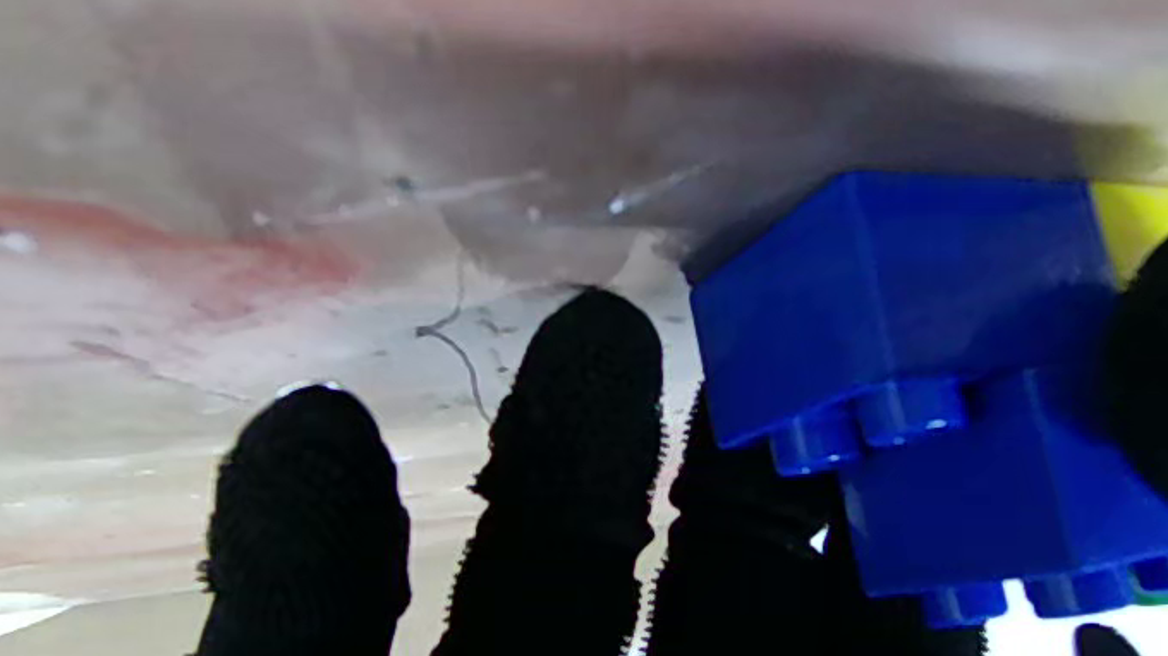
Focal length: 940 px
How wide does the small blue toy brick at (897, 291) measure in centimeters? Reply in plain English.
Answer:
The small blue toy brick at (897, 291): about 2.3 cm.
Need depth of the small blue toy brick at (897, 291) from the camera. Answer in centimeters. Reply in plain English.
Answer:
About 7.8 cm.
The small blue toy brick at (897, 291) is how far from the yellow brick at (1141, 208) in centimeters? Reply in plain English.
Answer:
I'd say 3.5 cm.
Looking at this picture, how long is the small blue toy brick at (897, 291) in centimeters? Reply in plain English.
Answer:
I'd guess 3.9 cm.
